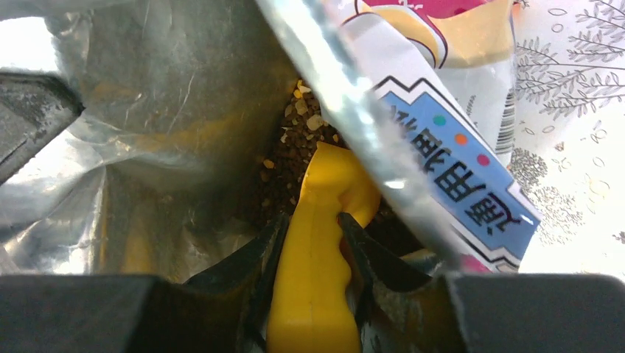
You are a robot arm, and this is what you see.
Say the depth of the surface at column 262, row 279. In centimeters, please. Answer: 8.2 cm
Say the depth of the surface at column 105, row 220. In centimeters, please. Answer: 12.6 cm
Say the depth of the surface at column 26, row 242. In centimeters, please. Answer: 11.6 cm
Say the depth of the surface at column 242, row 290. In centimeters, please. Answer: 6.4 cm
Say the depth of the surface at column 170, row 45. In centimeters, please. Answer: 11.2 cm
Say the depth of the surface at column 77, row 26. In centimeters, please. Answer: 8.5 cm
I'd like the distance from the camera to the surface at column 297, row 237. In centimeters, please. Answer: 11.2 cm
